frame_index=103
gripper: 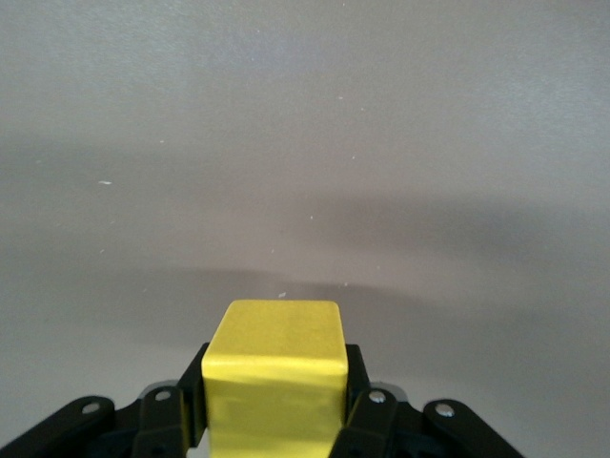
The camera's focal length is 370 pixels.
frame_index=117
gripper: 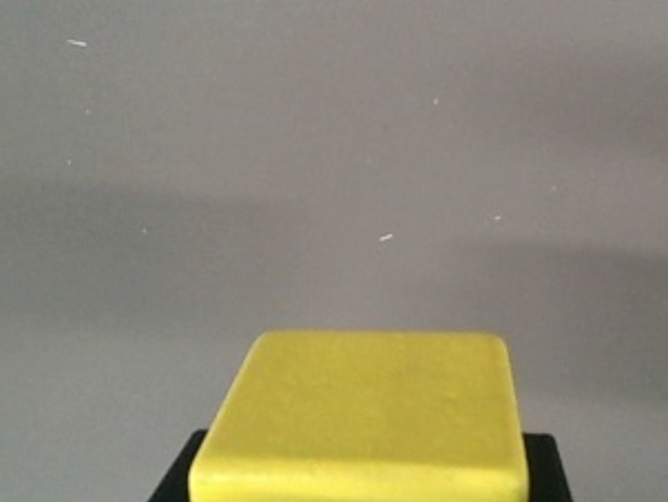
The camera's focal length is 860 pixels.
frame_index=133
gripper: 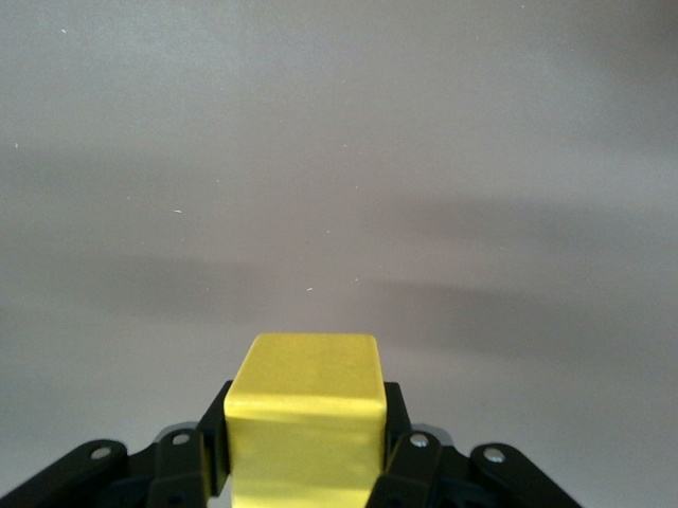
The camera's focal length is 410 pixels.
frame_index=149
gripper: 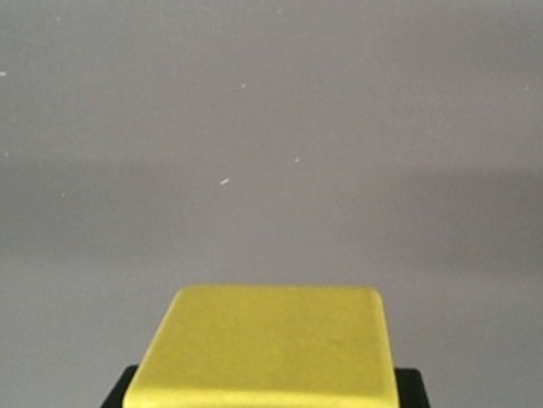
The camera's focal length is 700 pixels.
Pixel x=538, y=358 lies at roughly 39 centimeters from the camera.
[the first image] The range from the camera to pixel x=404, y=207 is 21 centimeters.
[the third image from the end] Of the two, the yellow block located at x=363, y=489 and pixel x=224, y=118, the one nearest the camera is the yellow block located at x=363, y=489.
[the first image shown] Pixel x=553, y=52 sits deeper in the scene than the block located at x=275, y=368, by 6 centimeters.
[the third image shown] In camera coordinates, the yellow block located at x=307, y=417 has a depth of 12 centimeters.
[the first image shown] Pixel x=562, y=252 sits 21 centimeters from the camera.
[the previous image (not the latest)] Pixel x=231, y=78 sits 29 centimeters from the camera.
